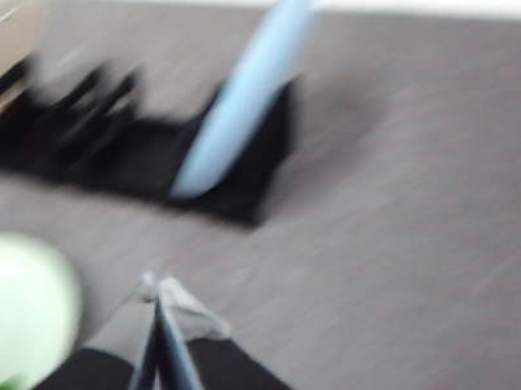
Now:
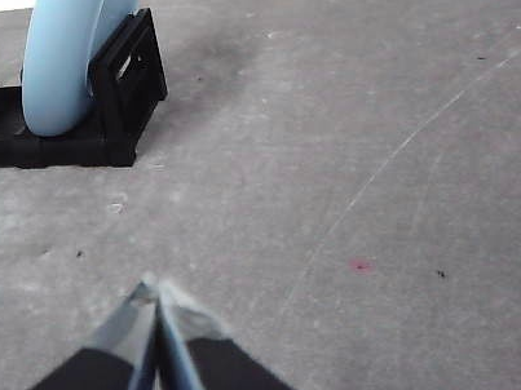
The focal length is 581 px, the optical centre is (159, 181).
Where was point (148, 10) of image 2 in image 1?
[293, 80]
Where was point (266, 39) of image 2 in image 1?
[396, 98]
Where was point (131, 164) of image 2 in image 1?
[258, 226]
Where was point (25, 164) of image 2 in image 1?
[168, 205]
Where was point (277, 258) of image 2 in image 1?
[381, 362]
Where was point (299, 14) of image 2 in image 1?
[431, 72]
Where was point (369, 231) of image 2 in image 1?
[464, 354]
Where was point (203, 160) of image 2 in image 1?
[324, 238]
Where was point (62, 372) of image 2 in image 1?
on the gripper
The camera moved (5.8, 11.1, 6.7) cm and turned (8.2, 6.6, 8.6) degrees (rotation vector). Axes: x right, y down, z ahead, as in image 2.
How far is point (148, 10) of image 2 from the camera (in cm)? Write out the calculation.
In image 1: (293, 80)
Lens distortion: small
With the camera's turn undone = (293, 80) rotated by (-8.2, -6.6, -8.6) degrees = (213, 152)
Parallax in y = 152 − 10 = 142 px
Pixels from centre = 152 − 181 = -29 px
Depth = (focal length × move down − pixels from centre × move ahead) / parallax = (581 × 11.1 − (-29) × 6.7) / 142 = (6449.1 − (-194.3)) / 142 = 6643.4 / 142 = 46.8 cm
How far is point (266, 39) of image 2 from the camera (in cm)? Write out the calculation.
In image 1: (396, 98)
Lens distortion: small
With the camera's turn undone = (396, 98) rotated by (-8.2, -6.6, -8.6) degrees = (311, 155)
Parallax in y = 155 − 39 = 116 px
Pixels from centre = 155 − 181 = -26 px
Depth = (focal length × move down − pixels from centre × move ahead) / parallax = (581 × 11.1 − (-26) × 6.7) / 116 = (6449.1 − (-174.2)) / 116 = 6623.3 / 116 = 57.1 cm
